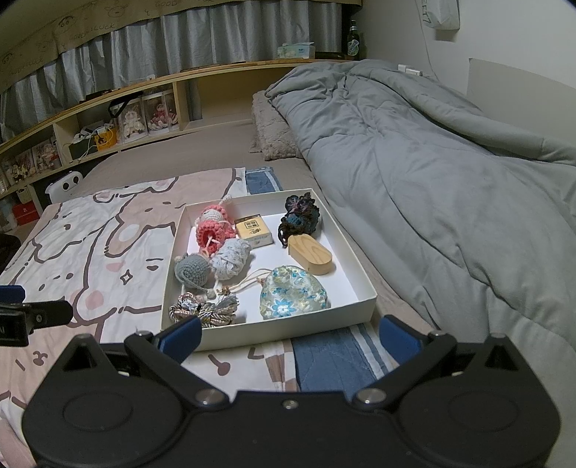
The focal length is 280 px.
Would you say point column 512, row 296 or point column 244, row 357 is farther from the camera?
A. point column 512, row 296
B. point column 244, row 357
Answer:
B
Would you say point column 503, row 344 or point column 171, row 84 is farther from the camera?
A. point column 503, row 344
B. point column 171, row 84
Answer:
B
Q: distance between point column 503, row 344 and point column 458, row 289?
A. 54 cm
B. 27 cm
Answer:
B
